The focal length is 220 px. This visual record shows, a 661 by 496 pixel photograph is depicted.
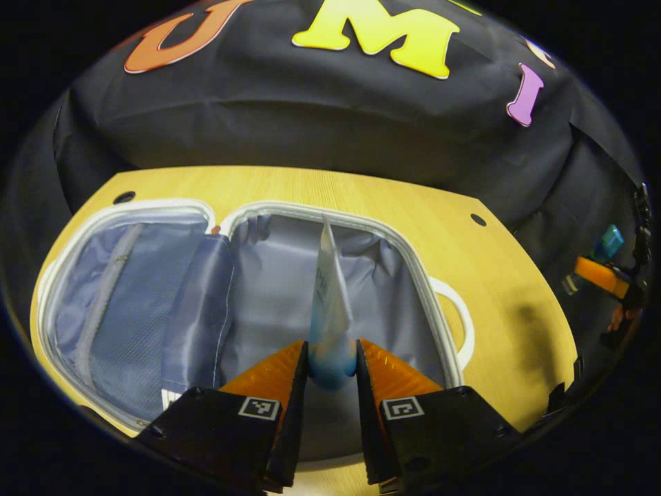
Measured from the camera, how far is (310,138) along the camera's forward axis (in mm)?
385

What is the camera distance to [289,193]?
0.375 meters

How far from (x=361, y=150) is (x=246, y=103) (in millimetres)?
264

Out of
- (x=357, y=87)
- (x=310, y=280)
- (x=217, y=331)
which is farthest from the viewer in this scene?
(x=357, y=87)

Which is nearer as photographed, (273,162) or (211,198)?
(211,198)

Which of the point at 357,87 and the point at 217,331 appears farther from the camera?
the point at 357,87

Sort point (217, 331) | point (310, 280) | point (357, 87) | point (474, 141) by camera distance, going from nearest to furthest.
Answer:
point (217, 331)
point (310, 280)
point (357, 87)
point (474, 141)

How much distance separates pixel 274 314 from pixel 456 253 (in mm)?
307

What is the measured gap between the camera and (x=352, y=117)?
0.353 metres

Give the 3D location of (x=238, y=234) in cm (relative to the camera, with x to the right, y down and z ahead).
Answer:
(-10.0, -1.7, 22.3)

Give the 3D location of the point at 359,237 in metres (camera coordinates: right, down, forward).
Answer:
(0.034, -0.014, 0.252)

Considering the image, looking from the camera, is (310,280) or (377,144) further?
(377,144)

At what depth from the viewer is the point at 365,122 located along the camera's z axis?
36.5 centimetres

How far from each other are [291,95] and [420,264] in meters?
0.385

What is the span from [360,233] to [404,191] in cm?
28.8

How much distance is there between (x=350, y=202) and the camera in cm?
38.5

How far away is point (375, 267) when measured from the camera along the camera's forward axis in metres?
0.254

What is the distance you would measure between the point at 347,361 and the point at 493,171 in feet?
2.251

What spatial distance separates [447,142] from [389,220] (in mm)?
296

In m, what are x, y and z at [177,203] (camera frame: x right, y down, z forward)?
(-0.184, -0.061, 0.211)

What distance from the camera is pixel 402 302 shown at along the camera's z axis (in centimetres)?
20.1

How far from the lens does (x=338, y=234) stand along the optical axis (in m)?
0.253

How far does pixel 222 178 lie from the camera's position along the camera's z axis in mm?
378
